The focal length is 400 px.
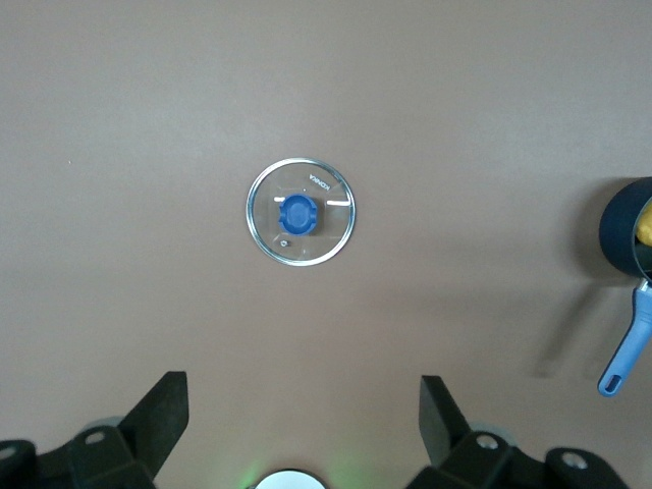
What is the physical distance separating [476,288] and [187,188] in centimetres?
49.4

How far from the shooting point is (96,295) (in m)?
0.667

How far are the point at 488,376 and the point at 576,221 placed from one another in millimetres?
291

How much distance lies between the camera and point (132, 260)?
654 mm

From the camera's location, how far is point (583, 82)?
587mm

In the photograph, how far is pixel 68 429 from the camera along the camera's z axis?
711 millimetres

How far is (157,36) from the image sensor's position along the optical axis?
0.596 m

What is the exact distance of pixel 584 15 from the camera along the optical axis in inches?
22.56

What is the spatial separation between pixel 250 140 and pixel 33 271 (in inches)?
17.09

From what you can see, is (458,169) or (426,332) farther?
(426,332)

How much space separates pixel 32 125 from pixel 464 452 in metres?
0.770

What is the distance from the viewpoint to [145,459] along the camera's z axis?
0.396 ft

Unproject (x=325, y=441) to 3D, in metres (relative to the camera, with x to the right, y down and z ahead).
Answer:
(-0.007, 0.343, 0.699)

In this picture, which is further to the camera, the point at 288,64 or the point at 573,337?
the point at 573,337

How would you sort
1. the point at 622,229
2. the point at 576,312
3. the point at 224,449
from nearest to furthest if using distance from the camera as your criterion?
the point at 622,229 → the point at 576,312 → the point at 224,449

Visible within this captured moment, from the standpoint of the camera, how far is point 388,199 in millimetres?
626

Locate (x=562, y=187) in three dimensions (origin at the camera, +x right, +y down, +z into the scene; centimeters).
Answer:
(36.6, -9.5, 61.4)

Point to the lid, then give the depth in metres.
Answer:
(302, 213), 0.578 metres
